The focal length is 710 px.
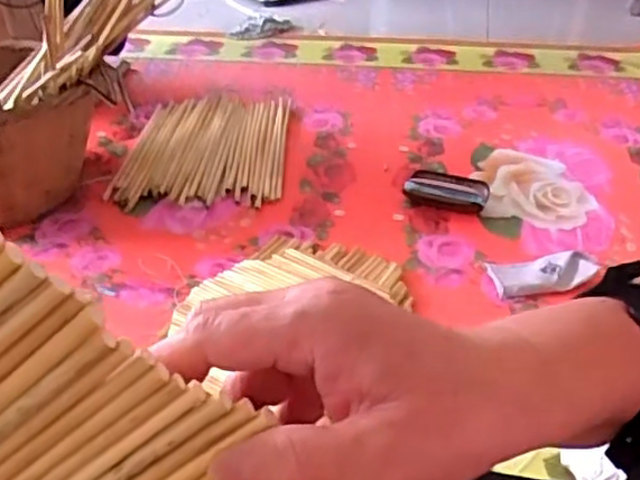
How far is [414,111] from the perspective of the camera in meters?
1.682

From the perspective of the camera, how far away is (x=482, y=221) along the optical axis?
130.0 cm

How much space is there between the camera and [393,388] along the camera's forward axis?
224 mm

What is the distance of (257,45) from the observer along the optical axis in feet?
6.531

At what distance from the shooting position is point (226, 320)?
0.237 meters

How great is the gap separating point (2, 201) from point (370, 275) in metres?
0.649

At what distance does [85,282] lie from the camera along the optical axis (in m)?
1.181

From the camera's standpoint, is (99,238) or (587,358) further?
(99,238)

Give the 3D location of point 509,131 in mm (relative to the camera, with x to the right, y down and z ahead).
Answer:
(432, -247, 1607)

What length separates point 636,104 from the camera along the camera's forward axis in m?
1.715

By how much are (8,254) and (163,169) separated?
1.253 metres

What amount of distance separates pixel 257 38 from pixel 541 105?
0.821 m

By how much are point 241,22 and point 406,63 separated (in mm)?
543

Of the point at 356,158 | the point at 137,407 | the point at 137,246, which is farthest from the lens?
the point at 356,158

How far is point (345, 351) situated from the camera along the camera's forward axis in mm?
226

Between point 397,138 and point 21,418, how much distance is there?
4.678ft

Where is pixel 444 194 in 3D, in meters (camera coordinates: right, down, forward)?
(0.233, -0.085, 1.322)

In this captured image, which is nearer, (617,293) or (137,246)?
(617,293)

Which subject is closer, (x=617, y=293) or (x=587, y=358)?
(x=587, y=358)

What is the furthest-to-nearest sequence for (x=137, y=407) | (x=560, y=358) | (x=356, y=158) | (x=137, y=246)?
1. (x=356, y=158)
2. (x=137, y=246)
3. (x=560, y=358)
4. (x=137, y=407)

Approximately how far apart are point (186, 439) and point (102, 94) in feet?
3.821

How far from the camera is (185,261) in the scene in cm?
123.1

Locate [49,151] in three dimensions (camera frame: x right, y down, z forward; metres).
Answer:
(-0.469, -0.153, 1.250)
